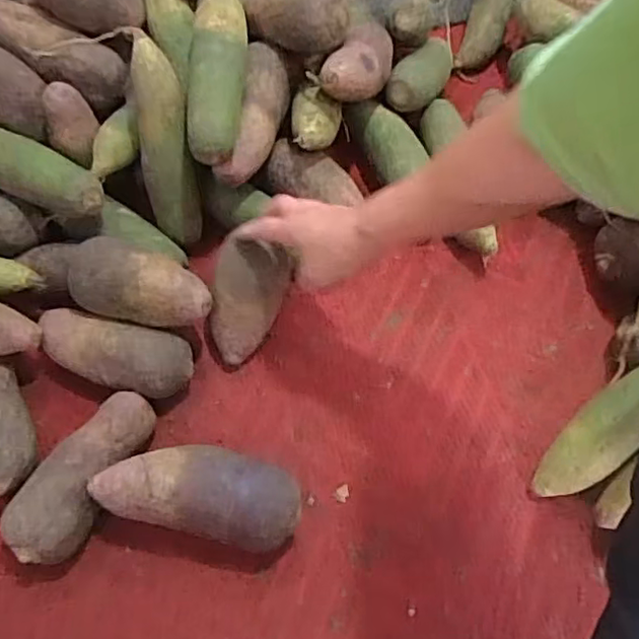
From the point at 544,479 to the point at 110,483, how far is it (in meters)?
0.394

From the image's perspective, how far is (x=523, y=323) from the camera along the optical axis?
682 mm

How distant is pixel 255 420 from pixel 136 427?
116 millimetres

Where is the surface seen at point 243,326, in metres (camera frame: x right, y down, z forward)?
(-0.075, 0.007, 0.614)

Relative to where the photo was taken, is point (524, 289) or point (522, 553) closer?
point (522, 553)

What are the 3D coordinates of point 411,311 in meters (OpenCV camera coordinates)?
(0.100, -0.008, 0.680)

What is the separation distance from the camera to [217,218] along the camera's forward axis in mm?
703

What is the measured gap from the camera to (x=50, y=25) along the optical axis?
0.656 meters

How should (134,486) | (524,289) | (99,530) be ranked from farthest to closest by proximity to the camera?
(524,289) → (99,530) → (134,486)

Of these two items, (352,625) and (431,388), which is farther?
(431,388)

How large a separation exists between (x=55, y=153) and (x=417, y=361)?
422 mm

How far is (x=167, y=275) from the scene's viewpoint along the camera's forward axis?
1.915 ft

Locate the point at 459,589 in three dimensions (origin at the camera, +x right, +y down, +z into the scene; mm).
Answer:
(128, 247, 558)

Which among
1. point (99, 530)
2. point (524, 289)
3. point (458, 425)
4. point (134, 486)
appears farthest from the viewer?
point (524, 289)

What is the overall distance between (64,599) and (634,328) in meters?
0.593

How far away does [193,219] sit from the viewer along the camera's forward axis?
2.231ft

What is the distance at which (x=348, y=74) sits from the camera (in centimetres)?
64.1

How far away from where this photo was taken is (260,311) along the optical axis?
2.022 feet

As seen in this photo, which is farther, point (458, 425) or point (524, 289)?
point (524, 289)

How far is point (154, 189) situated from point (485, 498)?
1.510 feet

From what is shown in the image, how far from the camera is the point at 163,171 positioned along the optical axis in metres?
0.652

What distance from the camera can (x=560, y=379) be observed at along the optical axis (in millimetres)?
650

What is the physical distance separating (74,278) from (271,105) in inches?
10.43
